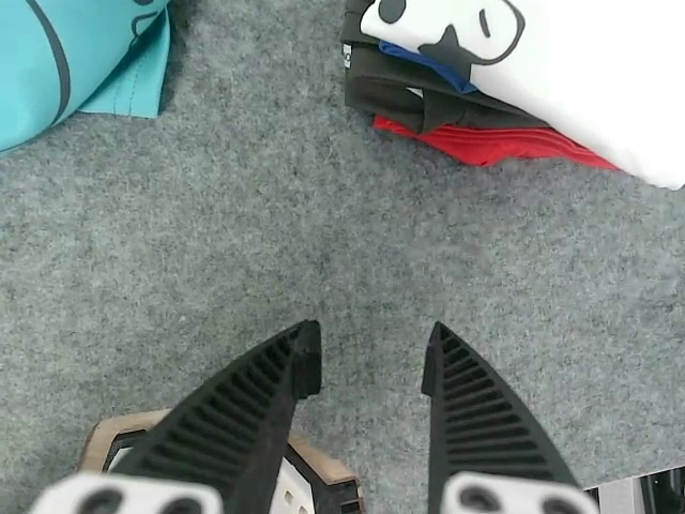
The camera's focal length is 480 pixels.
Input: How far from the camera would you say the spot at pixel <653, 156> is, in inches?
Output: 7.4 inches
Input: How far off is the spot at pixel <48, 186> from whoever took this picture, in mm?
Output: 218 millimeters
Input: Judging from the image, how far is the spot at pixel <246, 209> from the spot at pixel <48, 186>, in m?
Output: 0.087 meters
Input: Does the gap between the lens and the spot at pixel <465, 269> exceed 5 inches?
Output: yes
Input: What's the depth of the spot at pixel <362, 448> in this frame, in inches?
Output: 10.1 inches
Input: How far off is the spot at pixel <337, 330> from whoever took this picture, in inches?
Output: 9.7 inches
